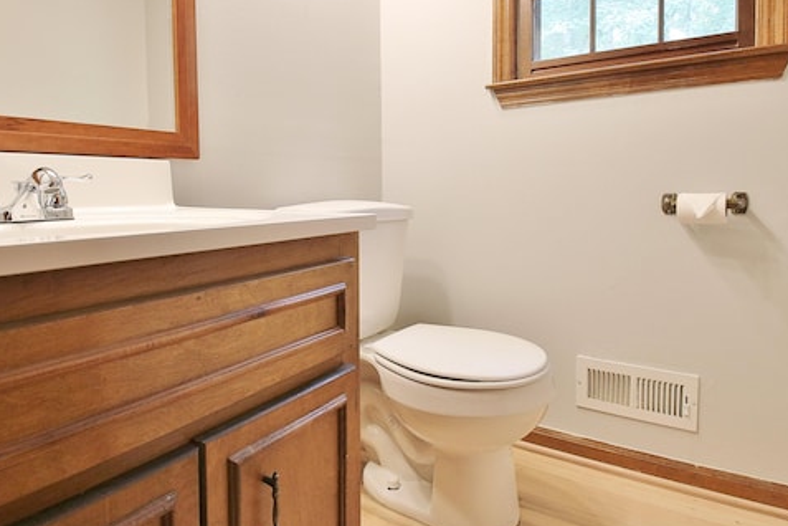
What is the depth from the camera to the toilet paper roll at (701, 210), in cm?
135.4
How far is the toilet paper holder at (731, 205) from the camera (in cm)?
135.1
